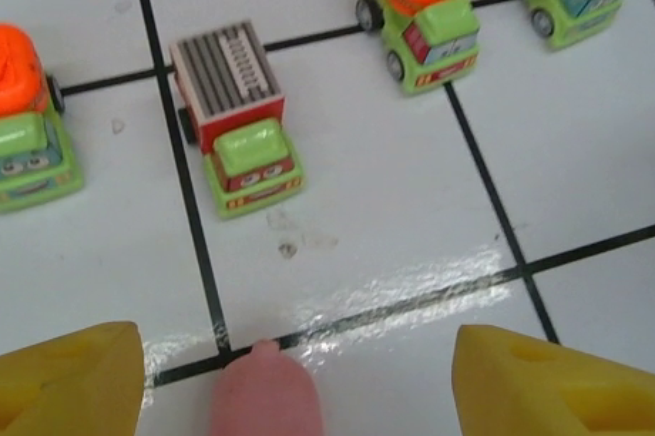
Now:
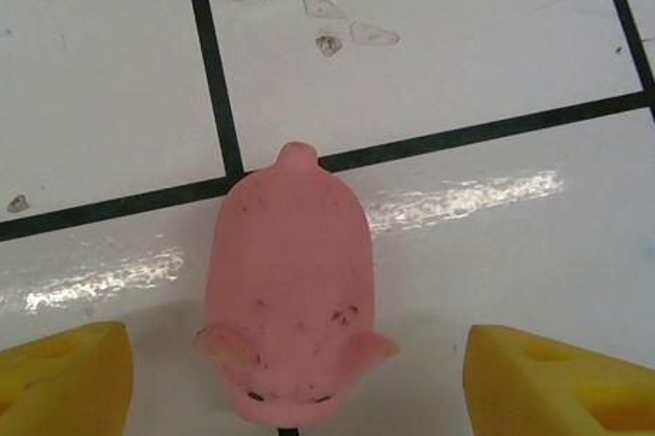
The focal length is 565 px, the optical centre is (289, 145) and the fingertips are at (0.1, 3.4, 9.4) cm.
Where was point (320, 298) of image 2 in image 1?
out of view
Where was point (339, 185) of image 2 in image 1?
[295, 367]
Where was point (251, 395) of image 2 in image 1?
out of view
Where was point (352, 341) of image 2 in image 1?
out of view
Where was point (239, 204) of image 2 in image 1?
[227, 386]
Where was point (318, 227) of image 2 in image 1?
[280, 400]
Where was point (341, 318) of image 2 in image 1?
out of view
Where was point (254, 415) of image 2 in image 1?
out of view
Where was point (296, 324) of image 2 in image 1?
out of view
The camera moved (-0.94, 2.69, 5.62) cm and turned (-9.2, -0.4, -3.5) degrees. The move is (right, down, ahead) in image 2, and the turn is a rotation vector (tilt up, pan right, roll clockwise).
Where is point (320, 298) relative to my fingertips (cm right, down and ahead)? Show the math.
Match in image 1: out of view, so can't triangulate
Depth by eye ≈ 9.4 cm
Right of the camera = (x − centre x) × depth ÷ focal length = (320 − 289) × 9.4 ÷ 565 = 0.5 cm
Down from the camera = (y − centre y) × depth ÷ focal length = (298 − 145) × 9.4 ÷ 565 = 2.5 cm
Offset = (right, down, depth) − fingertips = (0.5, 2.5, 9.4) − (0.1, 3.4, 9.4) = (0.4, -0.9, 0.0) cm
Between the fingers? yes
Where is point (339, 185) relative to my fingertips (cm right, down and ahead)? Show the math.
Match in image 1: (295, 367)
Lens distortion: small
Without the rotation = (295, 367) rotated by (9.2, 0.4, 3.5) degrees = (288, 268)
Shift in y = 268 − 185 = 83 px
Pixels from centre = 268 − 145 = 123 px
Depth = (focal length × move down − pixels from centre × move ahead) ÷ shift = (565 × 2.69 − 123 × 5.62) ÷ 83 = (1519.85 − 691.26) ÷ 83 = 828.59 ÷ 83 = 10.0 cm
Right of the camera = (x − centre x) × depth ÷ focal length = (339 − 289) × 10.0 ÷ 565 = 0.9 cm
Down from the camera = (y − centre y) × depth ÷ focal length = (185 − 145) × 10.0 ÷ 565 = 0.7 cm
Offset = (right, down, depth) − fingertips = (0.9, 0.7, 10.0) − (0.1, 3.4, 9.4) = (0.8, -2.7, 0.6) cm
Between the fingers? no
